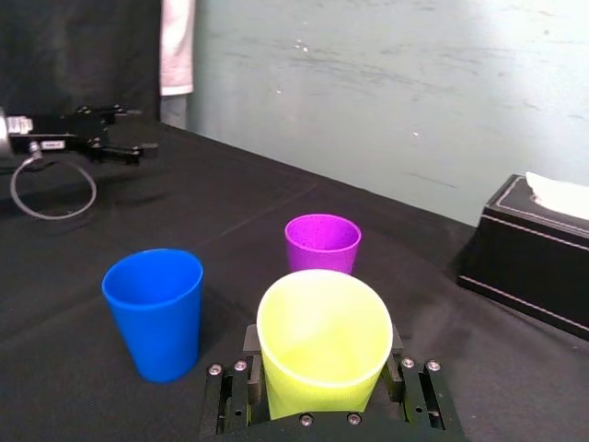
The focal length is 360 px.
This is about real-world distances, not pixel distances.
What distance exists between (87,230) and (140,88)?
0.599m

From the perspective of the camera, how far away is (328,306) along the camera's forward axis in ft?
0.599

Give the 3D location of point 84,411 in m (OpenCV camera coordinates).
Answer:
(-0.143, 0.124, 0.240)

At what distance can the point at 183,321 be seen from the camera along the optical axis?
0.237 meters

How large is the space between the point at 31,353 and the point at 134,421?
0.112 metres

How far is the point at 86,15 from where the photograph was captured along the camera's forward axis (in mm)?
764

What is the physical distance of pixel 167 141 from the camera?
30.21 inches

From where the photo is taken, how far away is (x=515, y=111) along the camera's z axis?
0.650 m

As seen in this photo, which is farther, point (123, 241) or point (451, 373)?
point (123, 241)

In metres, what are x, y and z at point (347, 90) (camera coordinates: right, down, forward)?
(0.115, -0.321, 0.852)

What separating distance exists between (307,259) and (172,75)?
90.7 centimetres

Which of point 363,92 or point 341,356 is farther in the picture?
point 363,92

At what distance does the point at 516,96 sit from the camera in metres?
0.641

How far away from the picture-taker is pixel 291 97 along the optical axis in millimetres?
962

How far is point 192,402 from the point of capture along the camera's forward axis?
0.251 meters

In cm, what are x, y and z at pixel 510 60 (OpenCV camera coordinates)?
(37.2, -29.3, 63.0)

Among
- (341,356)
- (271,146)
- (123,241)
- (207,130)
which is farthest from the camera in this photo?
(207,130)

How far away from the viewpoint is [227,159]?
688mm

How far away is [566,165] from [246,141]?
82.4 cm

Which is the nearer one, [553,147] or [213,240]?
[213,240]

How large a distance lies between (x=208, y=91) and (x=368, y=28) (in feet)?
1.945

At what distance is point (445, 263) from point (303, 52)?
0.689 m

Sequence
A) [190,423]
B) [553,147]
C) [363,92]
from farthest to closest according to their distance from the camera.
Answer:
[363,92], [553,147], [190,423]
